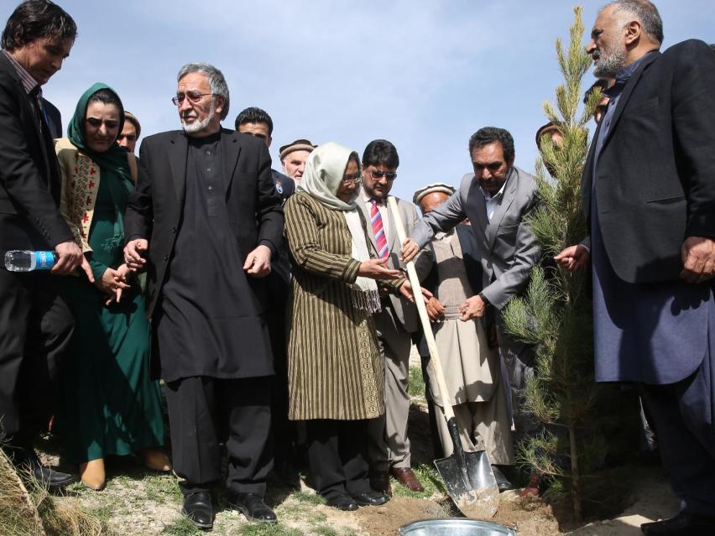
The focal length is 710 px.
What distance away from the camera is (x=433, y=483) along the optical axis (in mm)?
4986

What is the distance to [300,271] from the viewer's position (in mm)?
4282

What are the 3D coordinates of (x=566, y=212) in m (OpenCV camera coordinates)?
(1.18, -0.31, 4.02)

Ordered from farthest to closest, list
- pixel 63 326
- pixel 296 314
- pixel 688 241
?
pixel 296 314 → pixel 63 326 → pixel 688 241

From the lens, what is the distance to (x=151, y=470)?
4.27 m

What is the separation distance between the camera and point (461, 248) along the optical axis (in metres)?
5.27

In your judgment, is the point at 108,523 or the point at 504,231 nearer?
the point at 108,523

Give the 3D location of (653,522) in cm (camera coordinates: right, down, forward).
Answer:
(145, 125, 351)

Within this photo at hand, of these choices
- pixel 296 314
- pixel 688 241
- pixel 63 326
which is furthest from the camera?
pixel 296 314

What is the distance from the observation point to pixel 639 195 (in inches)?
124

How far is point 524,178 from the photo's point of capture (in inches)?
184

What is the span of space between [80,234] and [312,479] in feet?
6.83

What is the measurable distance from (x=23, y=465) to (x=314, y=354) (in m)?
1.63

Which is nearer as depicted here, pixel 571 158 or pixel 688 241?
pixel 688 241

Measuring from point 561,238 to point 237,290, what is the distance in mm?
1844

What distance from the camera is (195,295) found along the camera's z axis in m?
3.76

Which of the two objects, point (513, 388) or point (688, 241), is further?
point (513, 388)

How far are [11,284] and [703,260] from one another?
303 centimetres

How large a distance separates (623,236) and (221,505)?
2.54 m

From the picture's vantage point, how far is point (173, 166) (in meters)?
3.91

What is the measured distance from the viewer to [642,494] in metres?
4.07

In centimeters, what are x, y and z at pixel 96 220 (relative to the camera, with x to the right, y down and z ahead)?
(-153, -28, 412)

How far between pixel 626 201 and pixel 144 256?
253cm
